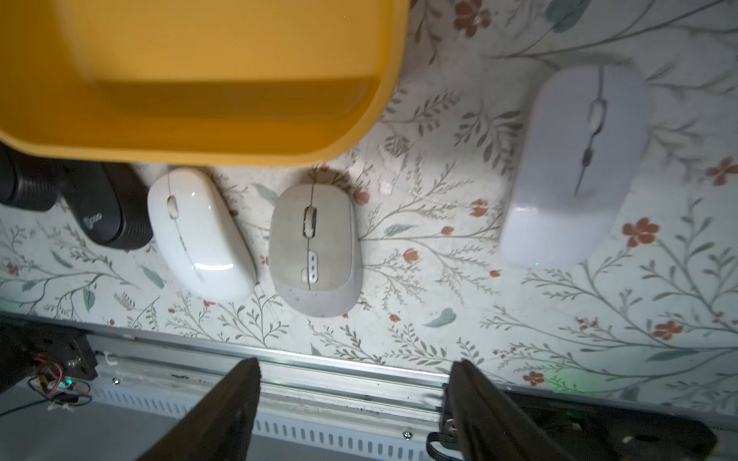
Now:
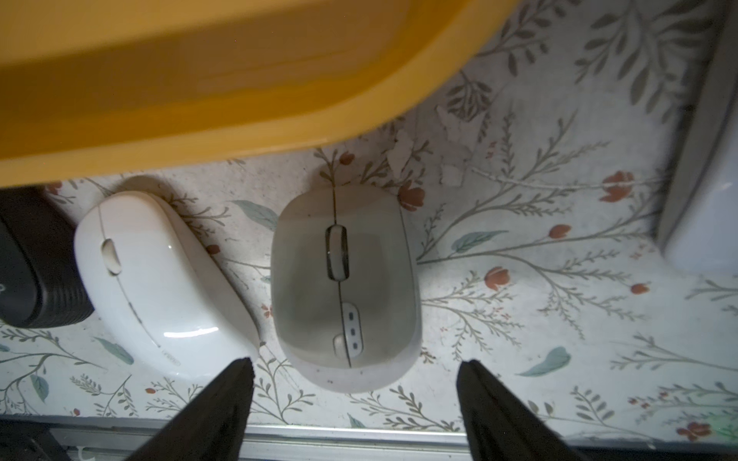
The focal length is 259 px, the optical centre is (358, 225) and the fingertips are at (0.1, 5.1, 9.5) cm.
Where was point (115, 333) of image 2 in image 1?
[165, 257]
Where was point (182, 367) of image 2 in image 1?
[205, 286]
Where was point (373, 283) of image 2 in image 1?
[328, 242]
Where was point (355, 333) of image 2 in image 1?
[314, 269]
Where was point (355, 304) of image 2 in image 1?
[316, 252]
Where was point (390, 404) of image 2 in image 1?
[339, 339]
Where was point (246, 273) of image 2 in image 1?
[253, 232]
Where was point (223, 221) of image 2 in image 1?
[243, 195]
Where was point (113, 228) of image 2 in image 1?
[176, 189]
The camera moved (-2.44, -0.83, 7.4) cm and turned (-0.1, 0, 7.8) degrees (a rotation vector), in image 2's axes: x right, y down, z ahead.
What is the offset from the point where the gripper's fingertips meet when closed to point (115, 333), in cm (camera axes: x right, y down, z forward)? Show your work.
Same point in image 1: (165, 257)
Lens distortion: small
Without the rotation = (165, 257) rotated by (0.1, 0, -7.8) degrees = (171, 282)
Parallax in x = 171 − 115 = 56 px
Pixels from centre = 171 − 358 = -187 px
Depth = (focal length × move right − pixels from centre × move ahead) / parallax = (259 × (-2.44) − (-187) × 7.4) / 56 = (-631.96 − (-1383.8)) / 56 = 751.84 / 56 = 13.4 cm
Right of the camera ≈ -12.6 cm
Down from the camera ≈ 5.2 cm
From the fingertips = (right, down, depth) − fingertips = (-12.6, 5.2, 13.4) − (0.1, 5.1, 9.5) = (-12.7, 0.1, 3.9) cm
Would closing now pinch that exact spot? no
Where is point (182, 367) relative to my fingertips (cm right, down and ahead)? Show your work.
Same point in image 1: (205, 286)
Lens distortion: small
Without the rotation = (205, 286) rotated by (0.1, 0, -7.8) degrees = (215, 306)
Parallax in y = 306 − 367 = -61 px
Pixels from centre = 306 − 225 = 81 px
Depth = (focal length × move down − pixels from centre × move ahead) / parallax = (259 × (-0.83) − 81 × 7.4) / (-61) = (-214.97 − 599.4) / (-61) = -814.37 / (-61) = 13.4 cm
Right of the camera ≈ -9.2 cm
Down from the camera ≈ 6.9 cm
From the fingertips = (right, down, depth) − fingertips = (-9.2, 6.9, 13.4) − (0.1, 5.1, 9.5) = (-9.3, 1.8, 3.9) cm
Would closing now pinch that exact spot? no
